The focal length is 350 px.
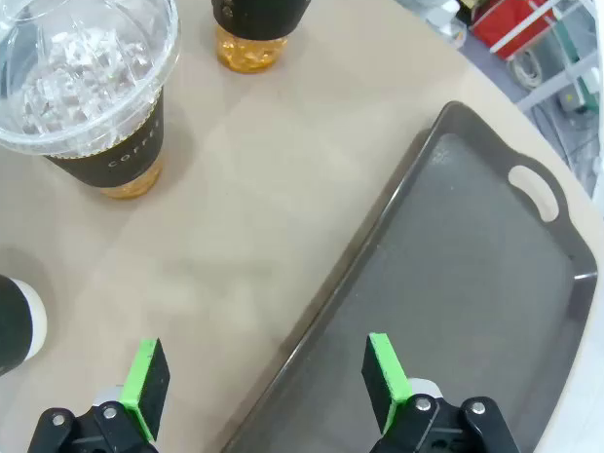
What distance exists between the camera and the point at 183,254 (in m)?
0.238

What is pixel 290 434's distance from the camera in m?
0.229

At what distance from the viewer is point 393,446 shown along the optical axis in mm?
74

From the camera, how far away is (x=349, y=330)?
0.835ft

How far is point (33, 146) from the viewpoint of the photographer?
0.306 feet

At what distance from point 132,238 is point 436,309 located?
0.245m

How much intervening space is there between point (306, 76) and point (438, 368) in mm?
275

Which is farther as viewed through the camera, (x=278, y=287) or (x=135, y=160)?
(x=278, y=287)

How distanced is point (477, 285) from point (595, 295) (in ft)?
0.812

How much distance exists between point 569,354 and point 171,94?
47.0 centimetres

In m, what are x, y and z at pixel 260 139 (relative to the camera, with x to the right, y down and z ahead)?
(-0.032, -0.067, 0.267)

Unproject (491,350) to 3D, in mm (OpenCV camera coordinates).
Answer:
(179, 116, 285)

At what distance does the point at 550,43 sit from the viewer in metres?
2.075

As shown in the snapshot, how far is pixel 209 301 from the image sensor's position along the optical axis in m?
0.237

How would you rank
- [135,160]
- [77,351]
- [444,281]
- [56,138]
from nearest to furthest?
1. [56,138]
2. [135,160]
3. [77,351]
4. [444,281]

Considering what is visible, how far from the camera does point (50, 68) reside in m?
0.081

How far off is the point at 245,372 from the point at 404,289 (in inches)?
5.45

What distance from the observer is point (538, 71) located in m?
1.904

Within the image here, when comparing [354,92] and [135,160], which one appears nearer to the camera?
[135,160]

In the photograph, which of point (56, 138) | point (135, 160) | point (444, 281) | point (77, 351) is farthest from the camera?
point (444, 281)

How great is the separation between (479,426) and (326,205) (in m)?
0.210

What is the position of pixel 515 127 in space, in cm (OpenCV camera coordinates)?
(25.0, -11.8, 35.0)

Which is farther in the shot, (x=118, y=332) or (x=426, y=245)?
(x=426, y=245)
